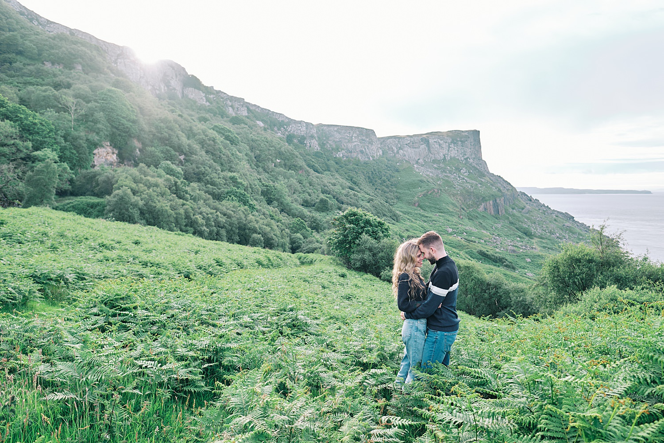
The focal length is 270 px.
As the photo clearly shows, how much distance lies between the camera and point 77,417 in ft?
11.1

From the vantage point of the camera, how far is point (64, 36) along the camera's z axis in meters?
78.3

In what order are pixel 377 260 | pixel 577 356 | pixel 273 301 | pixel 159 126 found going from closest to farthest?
pixel 577 356
pixel 273 301
pixel 377 260
pixel 159 126

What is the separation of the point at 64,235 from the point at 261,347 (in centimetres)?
1648

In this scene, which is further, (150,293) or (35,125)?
(35,125)

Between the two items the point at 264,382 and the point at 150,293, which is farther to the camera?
the point at 150,293

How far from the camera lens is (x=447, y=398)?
10.9 ft

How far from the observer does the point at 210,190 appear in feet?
212

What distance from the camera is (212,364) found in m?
4.59

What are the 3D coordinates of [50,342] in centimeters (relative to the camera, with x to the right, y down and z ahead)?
(-490, 211, 474)

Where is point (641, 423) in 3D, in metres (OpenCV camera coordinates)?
(2.88, 1.88, 2.53)

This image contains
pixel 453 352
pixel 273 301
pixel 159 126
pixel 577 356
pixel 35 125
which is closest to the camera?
pixel 577 356

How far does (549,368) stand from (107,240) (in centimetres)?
2028

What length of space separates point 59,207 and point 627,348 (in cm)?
5045

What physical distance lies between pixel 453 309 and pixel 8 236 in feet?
63.7

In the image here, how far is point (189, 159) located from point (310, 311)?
7385 centimetres

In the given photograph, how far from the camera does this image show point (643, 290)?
17.8 meters

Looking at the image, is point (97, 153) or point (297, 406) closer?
point (297, 406)

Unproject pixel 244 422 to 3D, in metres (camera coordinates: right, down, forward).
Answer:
(-0.96, 2.21, 2.99)

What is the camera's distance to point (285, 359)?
4.99m

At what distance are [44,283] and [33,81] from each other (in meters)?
79.9

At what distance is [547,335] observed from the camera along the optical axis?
6.16 metres

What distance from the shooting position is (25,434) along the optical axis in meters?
3.06
